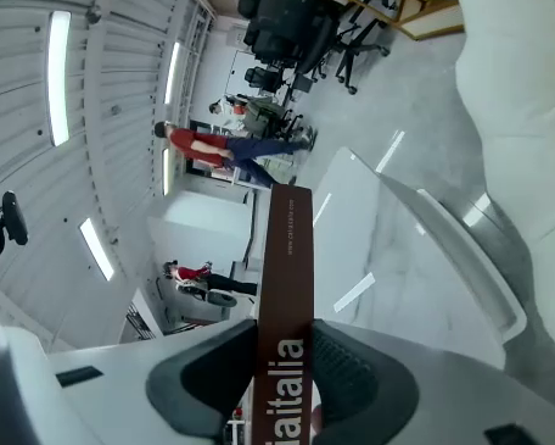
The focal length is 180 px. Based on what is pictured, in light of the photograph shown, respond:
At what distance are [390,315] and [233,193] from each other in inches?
253.25

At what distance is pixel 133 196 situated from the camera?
11.208ft

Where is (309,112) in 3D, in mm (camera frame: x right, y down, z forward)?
(428, -1493, 2291)

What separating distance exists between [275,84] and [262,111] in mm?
1885

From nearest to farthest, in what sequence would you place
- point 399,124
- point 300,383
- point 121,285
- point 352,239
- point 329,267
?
point 300,383 → point 352,239 → point 329,267 → point 399,124 → point 121,285

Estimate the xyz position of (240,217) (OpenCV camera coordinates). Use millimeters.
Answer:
(-1055, -141, 5194)

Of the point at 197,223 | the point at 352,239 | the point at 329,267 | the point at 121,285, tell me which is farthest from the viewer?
the point at 197,223

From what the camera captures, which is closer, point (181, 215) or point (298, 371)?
point (298, 371)

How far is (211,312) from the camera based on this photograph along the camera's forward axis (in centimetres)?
637.6

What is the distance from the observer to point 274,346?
0.290 ft

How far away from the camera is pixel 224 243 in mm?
4786

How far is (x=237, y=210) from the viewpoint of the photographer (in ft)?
17.74

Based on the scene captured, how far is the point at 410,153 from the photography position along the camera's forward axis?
2.217 feet

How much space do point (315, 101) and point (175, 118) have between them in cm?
383.4

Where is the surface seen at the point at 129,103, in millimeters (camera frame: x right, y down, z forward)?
(-2559, -2077, 2399)

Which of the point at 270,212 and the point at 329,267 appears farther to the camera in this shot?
the point at 329,267

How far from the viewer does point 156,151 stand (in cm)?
388.1

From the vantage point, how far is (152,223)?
427.3 centimetres

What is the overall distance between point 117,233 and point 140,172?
4.706 ft

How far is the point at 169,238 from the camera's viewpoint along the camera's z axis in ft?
14.95

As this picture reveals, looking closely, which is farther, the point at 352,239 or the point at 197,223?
the point at 197,223

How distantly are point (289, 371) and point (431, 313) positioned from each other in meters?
0.17

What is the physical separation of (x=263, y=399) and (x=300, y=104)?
3715 mm
